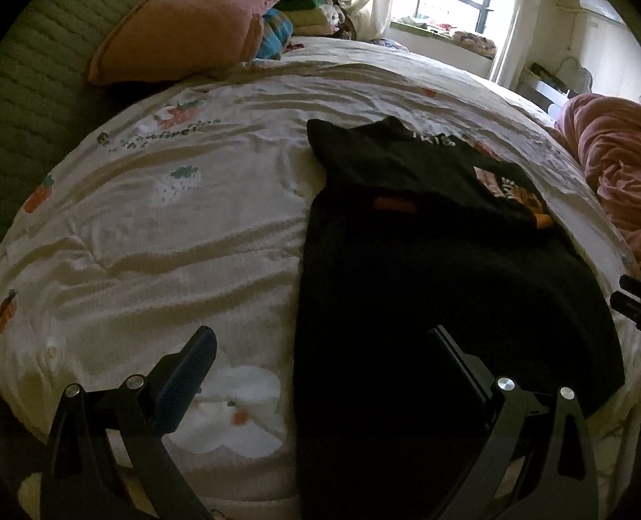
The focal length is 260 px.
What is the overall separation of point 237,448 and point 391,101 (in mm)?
612

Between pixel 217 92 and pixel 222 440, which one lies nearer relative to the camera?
pixel 222 440

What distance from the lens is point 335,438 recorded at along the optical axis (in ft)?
0.389

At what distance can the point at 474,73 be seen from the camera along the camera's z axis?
190.7cm

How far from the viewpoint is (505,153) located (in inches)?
16.11

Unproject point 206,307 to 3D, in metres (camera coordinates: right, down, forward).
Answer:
(-0.079, 0.033, 0.164)

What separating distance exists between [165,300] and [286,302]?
90 mm

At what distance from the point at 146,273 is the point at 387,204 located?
0.223 m

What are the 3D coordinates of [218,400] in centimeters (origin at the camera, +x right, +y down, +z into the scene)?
(-6.1, 8.4, 12.9)

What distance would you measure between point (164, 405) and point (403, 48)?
275.8cm

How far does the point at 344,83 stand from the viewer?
1.620ft

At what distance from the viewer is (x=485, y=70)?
1.834 m

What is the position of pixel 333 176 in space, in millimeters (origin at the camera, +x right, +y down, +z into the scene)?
(14, -86, 254)

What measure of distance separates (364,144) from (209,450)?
34.7 centimetres

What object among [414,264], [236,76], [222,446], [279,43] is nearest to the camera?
[222,446]

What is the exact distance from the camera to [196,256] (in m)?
0.190

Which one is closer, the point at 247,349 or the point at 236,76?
the point at 247,349

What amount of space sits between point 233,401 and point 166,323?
0.070m

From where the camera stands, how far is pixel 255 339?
0.157 metres

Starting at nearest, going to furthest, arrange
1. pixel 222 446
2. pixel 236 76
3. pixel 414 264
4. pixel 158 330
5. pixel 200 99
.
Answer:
1. pixel 222 446
2. pixel 158 330
3. pixel 414 264
4. pixel 200 99
5. pixel 236 76

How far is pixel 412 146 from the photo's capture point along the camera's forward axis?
13.17 inches

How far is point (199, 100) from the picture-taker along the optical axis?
410mm
